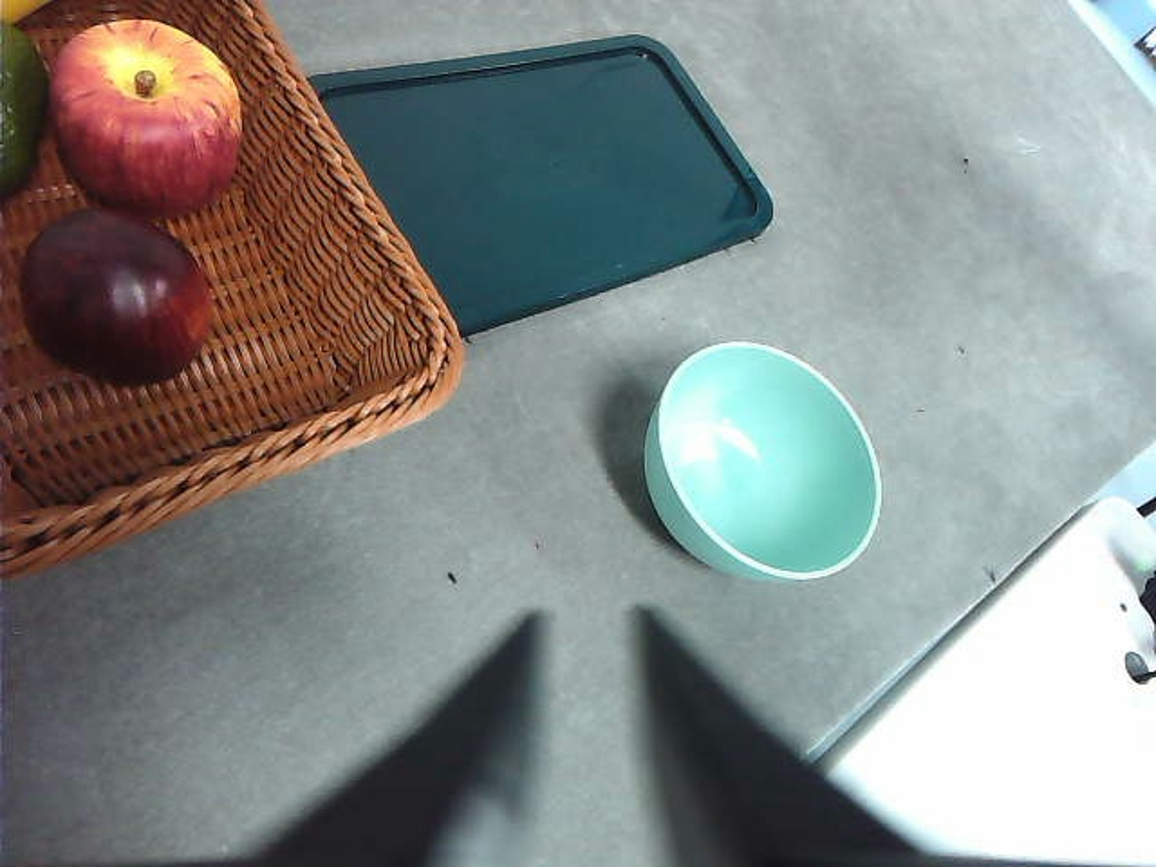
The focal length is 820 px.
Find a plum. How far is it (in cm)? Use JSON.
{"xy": [112, 295], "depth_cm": 28.0}
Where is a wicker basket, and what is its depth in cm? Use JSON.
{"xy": [344, 291], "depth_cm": 35.6}
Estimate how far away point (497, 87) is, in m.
0.489
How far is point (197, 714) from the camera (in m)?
0.299
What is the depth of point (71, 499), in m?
0.301
